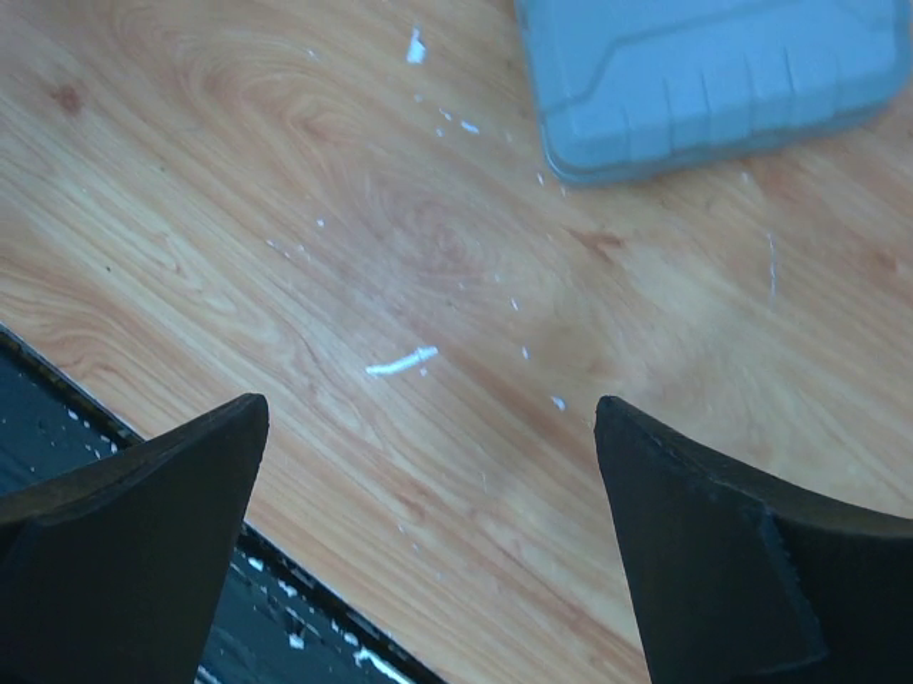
(1) How far left or right of the fingertips is the grey case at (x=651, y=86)?
Options: 7.2 cm to the left | 7.2 cm to the right
Solution: 7.2 cm to the right
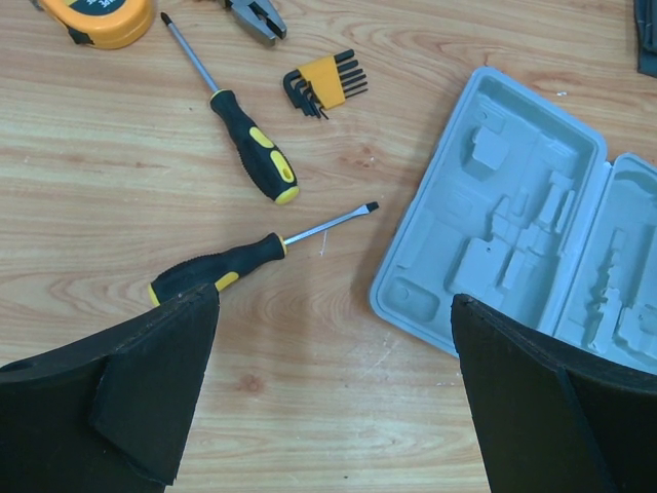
(2) How far left or right of the fingertips is the screwdriver at (x=265, y=163)?
Options: 4.5 cm to the right | 4.5 cm to the left
Solution: 4.5 cm to the left
